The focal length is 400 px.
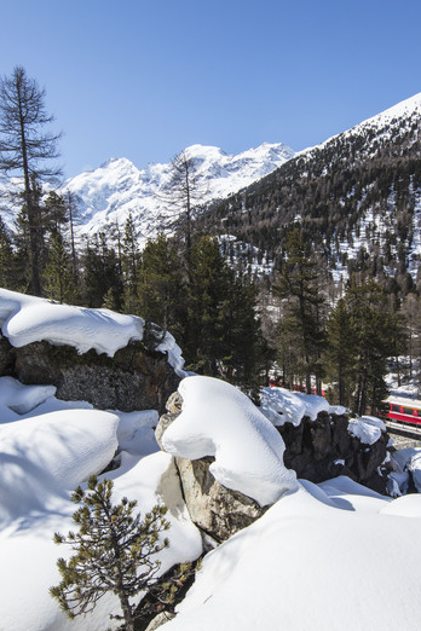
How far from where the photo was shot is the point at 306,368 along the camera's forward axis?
2601 centimetres

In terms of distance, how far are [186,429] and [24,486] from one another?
3.54 meters

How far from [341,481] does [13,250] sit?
30.8 m

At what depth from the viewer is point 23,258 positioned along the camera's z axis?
30.0 meters

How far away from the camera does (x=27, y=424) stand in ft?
31.9

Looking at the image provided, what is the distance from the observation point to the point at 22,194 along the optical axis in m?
19.7

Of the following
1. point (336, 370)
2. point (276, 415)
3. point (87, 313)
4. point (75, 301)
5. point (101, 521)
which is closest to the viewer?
point (101, 521)

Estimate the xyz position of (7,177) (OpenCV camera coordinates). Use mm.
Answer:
(-9476, -6526, 19186)

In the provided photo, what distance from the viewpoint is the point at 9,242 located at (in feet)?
110

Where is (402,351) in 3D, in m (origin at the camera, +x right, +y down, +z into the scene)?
(19.68, 3.63, 40.19)

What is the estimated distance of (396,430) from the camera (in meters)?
34.1

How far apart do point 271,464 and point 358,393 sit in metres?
23.9

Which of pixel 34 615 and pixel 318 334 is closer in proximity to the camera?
pixel 34 615

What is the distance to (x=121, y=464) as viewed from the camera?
419 inches

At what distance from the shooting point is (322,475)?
19813 millimetres

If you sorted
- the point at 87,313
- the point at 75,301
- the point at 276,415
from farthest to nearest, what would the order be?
the point at 75,301
the point at 276,415
the point at 87,313

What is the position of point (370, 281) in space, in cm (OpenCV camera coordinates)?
(1110, -239, 2712)

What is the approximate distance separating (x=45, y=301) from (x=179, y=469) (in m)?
7.88

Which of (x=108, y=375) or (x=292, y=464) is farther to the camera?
(x=292, y=464)

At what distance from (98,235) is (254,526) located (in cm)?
3426

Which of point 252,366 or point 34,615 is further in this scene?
point 252,366

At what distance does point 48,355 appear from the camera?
12.8 m

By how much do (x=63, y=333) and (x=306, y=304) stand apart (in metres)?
16.8
